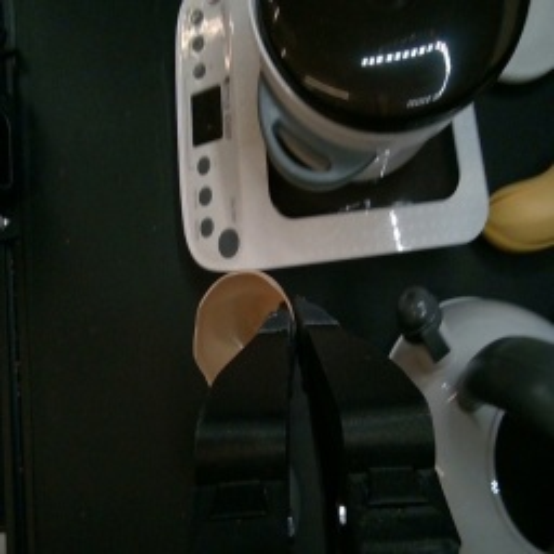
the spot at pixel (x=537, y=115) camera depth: 8.6 in.
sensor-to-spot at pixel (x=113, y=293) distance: 8.6 in.
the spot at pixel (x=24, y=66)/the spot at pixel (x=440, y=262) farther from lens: The spot at pixel (x=24, y=66).
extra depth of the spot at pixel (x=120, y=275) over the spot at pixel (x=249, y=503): 6.0 in.
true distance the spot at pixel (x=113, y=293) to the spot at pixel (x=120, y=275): 0.4 in.
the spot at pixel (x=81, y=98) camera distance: 9.6 in.
